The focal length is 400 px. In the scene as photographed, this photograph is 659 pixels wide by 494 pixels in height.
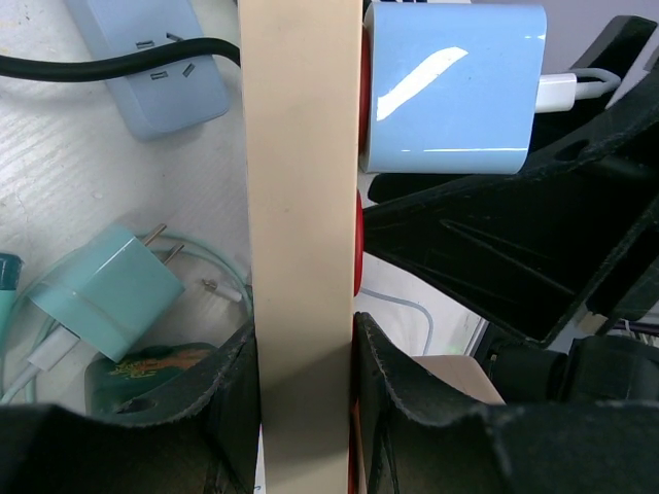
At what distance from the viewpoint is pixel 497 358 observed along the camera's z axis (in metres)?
0.382

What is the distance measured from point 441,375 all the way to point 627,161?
0.102 m

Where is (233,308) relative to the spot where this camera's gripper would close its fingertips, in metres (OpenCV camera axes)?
(-0.050, 0.008, 0.077)

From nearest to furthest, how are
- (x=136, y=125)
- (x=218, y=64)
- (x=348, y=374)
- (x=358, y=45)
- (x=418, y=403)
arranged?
(x=418, y=403) < (x=358, y=45) < (x=348, y=374) < (x=136, y=125) < (x=218, y=64)

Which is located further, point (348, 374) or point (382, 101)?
point (348, 374)

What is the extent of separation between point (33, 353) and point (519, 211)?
18.5cm

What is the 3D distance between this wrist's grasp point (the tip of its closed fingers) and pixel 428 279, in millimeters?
45

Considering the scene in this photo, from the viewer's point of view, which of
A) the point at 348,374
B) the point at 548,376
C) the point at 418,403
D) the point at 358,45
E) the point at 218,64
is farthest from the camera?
the point at 548,376

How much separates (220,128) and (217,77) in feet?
0.111

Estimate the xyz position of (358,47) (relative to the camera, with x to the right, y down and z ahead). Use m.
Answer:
(0.005, -0.046, 0.091)

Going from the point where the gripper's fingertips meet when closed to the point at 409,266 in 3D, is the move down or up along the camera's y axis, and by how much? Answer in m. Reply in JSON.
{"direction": "up", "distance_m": 0.018}

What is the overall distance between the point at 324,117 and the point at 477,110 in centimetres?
3.9

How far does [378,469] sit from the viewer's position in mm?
89

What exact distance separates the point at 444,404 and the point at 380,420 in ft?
0.069

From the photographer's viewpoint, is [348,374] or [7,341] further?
[7,341]

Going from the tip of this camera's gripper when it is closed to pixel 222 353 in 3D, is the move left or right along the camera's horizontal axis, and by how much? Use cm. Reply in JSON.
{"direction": "left", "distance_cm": 2.1}

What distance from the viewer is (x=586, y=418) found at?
33mm

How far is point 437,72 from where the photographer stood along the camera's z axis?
0.318 feet

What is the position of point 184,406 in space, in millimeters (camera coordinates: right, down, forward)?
(-27, 28, 71)

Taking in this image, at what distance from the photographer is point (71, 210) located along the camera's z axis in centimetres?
17.4

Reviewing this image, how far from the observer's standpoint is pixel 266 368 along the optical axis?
117 mm

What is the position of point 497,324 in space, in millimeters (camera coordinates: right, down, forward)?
(58, 27, 143)

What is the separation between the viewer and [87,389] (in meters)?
0.156

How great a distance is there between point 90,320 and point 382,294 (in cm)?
20.0

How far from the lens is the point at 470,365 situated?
0.567 ft

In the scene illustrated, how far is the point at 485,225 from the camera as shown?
13.3 centimetres
